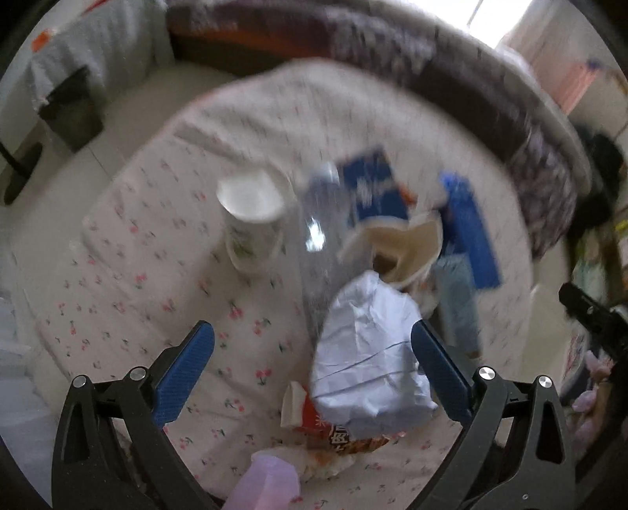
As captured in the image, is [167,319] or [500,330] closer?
[167,319]

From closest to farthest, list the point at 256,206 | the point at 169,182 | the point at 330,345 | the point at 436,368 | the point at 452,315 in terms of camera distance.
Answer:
the point at 436,368 < the point at 330,345 < the point at 256,206 < the point at 452,315 < the point at 169,182

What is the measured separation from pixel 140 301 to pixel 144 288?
1.4cm

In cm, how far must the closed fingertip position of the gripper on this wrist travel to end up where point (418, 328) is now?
5.7

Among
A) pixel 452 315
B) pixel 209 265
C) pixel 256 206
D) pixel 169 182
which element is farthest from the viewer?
pixel 169 182

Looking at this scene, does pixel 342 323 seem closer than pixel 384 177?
Yes

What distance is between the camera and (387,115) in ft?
1.05

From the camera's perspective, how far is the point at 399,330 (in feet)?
0.39

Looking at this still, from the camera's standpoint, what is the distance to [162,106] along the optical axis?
0.62 meters

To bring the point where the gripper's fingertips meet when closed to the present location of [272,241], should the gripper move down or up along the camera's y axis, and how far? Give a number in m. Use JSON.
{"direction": "up", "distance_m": 0.048}

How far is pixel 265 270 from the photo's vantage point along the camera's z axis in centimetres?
22.8

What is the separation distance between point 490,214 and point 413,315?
29.2 cm

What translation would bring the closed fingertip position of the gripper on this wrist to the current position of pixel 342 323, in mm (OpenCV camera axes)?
(16, 1, -4)

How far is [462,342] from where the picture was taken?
0.18 meters

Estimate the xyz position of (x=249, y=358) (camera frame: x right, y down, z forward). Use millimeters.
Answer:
(-58, 91, 199)

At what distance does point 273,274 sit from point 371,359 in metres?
0.14

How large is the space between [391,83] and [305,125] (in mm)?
291

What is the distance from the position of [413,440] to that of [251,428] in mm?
171

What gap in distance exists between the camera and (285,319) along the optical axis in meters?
0.22

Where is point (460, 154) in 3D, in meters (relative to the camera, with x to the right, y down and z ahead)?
(0.247, -0.171, 0.327)

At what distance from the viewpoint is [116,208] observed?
8.58 inches

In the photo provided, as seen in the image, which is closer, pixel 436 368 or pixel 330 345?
pixel 436 368

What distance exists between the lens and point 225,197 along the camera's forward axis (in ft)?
0.53

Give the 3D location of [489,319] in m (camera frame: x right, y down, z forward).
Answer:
(0.227, 0.082, 0.245)

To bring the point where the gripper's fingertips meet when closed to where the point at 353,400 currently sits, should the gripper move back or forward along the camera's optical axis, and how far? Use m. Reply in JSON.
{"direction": "back", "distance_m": 0.033}

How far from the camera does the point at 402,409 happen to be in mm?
92

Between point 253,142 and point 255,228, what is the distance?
0.528 feet
